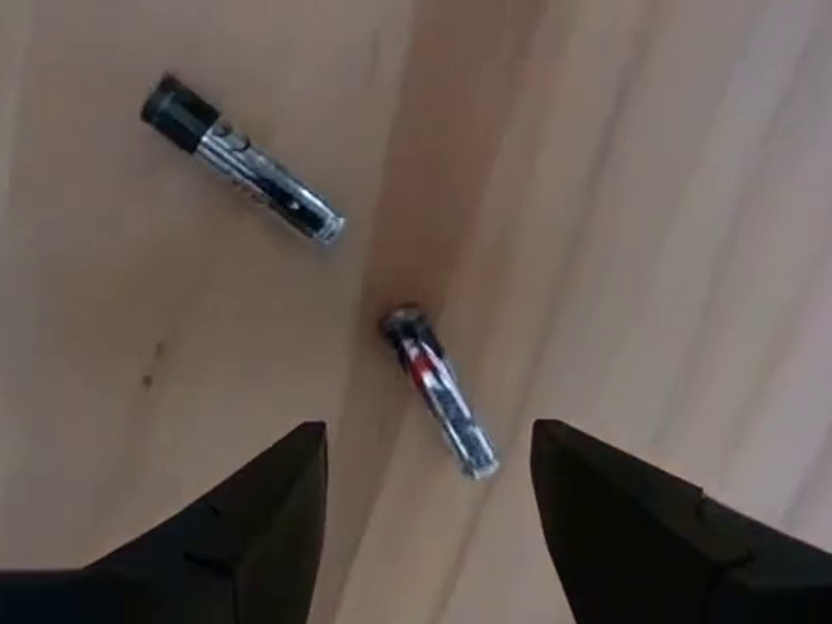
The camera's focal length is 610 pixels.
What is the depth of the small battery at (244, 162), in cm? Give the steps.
Physical size ≈ 4.3 cm
Edge pixels: (153, 93), (338, 234)
Size in the image = √((338 - 153)² + (234 - 93)²) = 233 px
Depth = focal length × physical size / size in the image = 610 × 4.3 / 233 = 11.3 cm
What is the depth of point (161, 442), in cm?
13.2
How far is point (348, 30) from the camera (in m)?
0.115
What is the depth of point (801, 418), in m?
0.156
